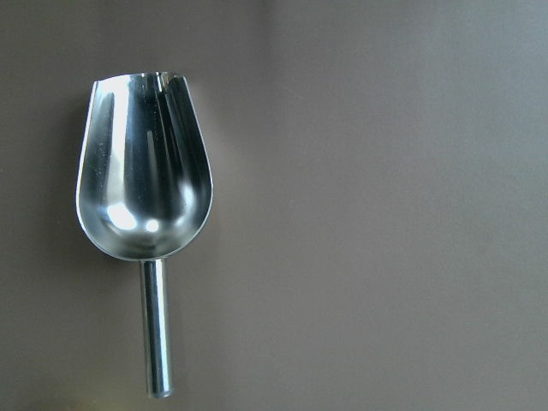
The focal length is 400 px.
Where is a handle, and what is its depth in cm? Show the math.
Pixel: (156, 329)
Edges: (144, 329), (168, 328)
Apparent size = √((168 - 144)² + (329 - 328)²) = 24 px
True size ≈ 1.7 cm
Depth = focal length · true size / apparent size = 400 · 1.7 / 24 = 28.3 cm
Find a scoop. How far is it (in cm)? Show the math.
Pixel: (141, 189)
Edges: (81, 225), (194, 239)
Apparent size = √((194 - 81)² + (239 - 225)²) = 114 px
True size ≈ 7.9 cm
Depth = focal length · true size / apparent size = 400 · 7.9 / 114 = 27.7 cm
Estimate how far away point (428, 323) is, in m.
0.33
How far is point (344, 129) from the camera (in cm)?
31.9
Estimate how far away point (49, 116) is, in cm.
31.5
